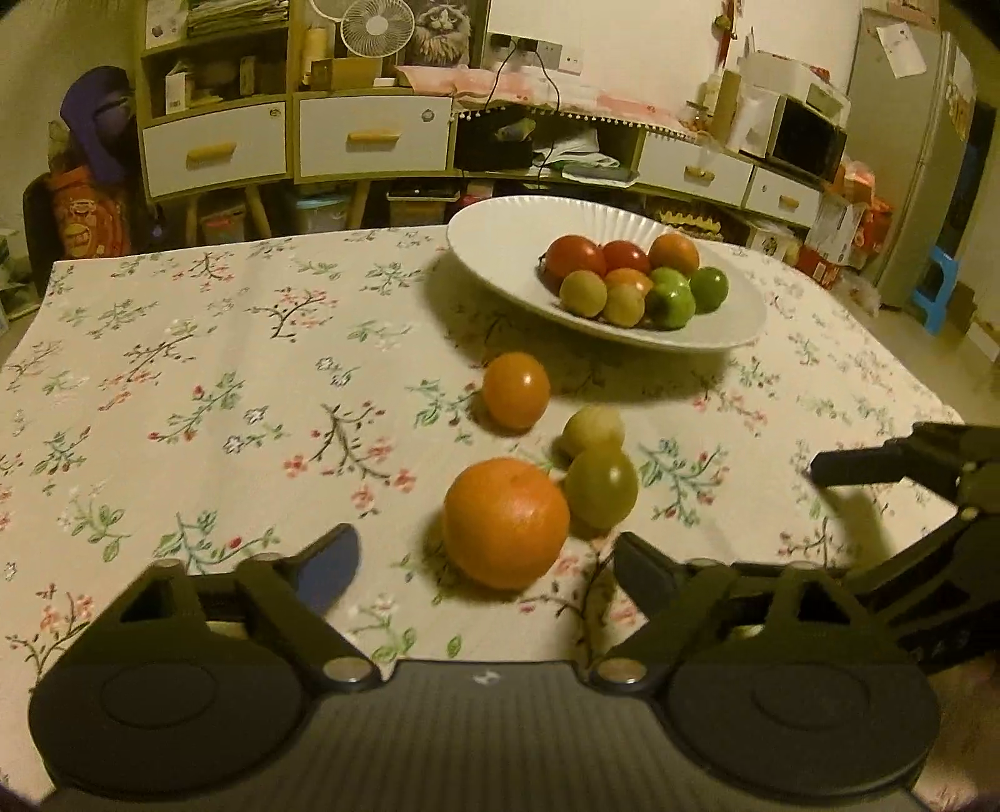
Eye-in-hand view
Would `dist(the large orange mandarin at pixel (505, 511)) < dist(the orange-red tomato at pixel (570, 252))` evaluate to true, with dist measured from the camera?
Yes.
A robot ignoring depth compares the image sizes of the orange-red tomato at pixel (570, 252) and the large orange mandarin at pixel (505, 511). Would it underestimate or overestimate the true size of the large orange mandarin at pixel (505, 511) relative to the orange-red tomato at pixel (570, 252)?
Overestimate.
